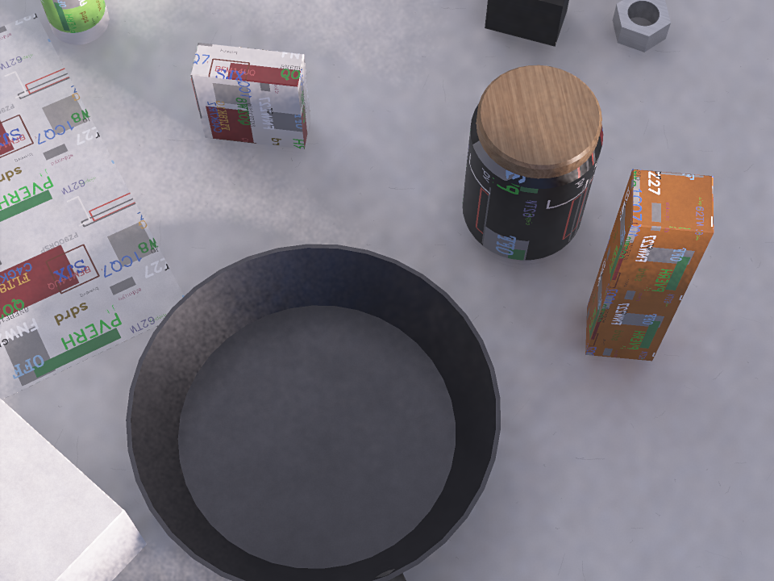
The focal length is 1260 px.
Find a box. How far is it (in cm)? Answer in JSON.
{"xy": [251, 95], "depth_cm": 89.2}
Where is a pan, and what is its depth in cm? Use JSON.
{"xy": [314, 417], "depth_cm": 84.9}
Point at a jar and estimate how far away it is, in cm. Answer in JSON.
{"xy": [531, 161], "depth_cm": 79.6}
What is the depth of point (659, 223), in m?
0.708
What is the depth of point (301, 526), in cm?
81.6
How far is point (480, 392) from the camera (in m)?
0.827
